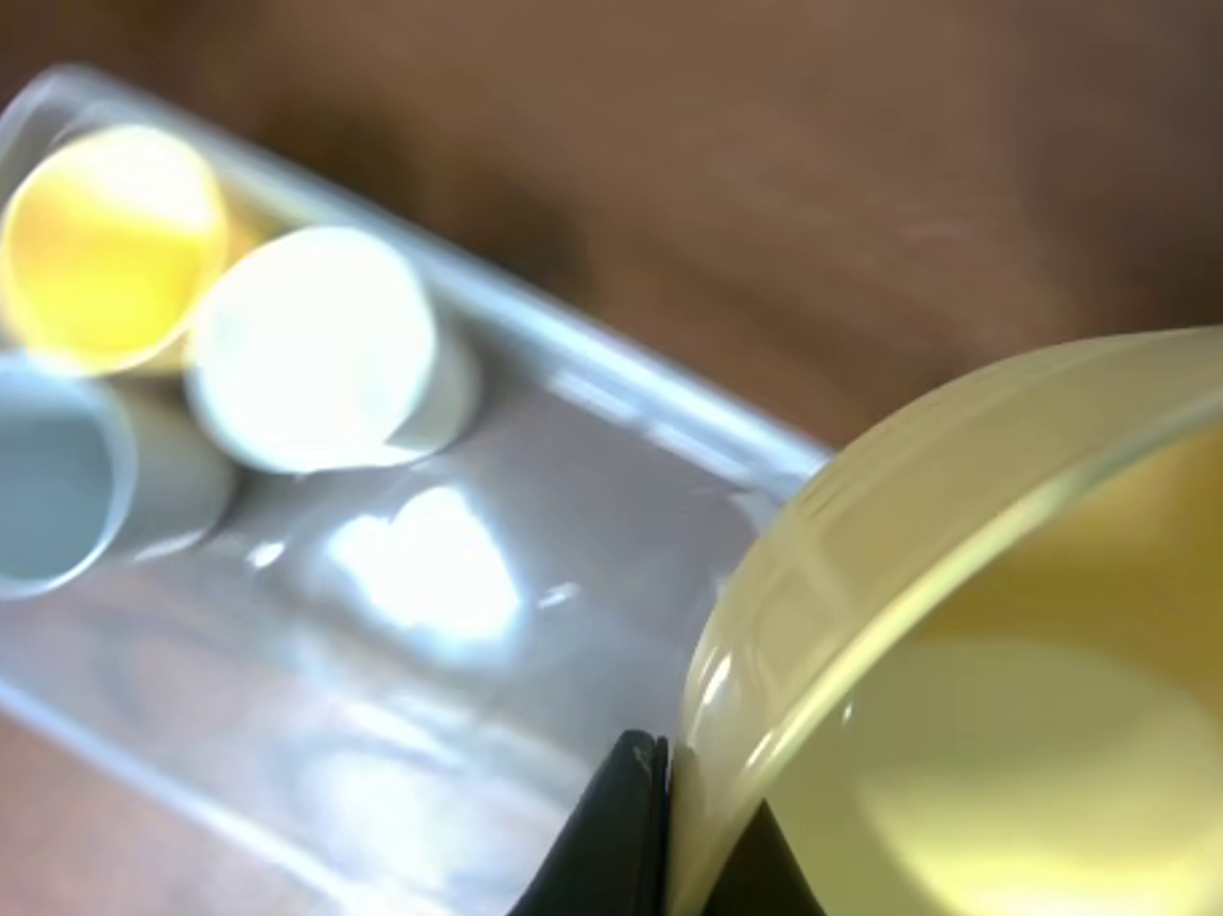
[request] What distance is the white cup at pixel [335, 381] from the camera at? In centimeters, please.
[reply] Approx. 27.8 cm.
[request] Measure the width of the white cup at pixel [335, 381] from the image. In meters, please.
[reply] Approx. 0.085 m.
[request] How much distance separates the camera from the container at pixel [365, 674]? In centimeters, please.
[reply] Approx. 36.4 cm.
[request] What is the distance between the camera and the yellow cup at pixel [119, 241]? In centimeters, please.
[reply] Approx. 29.3 cm.
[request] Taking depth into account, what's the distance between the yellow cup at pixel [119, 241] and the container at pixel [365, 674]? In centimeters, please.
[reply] Approx. 18.7 cm.
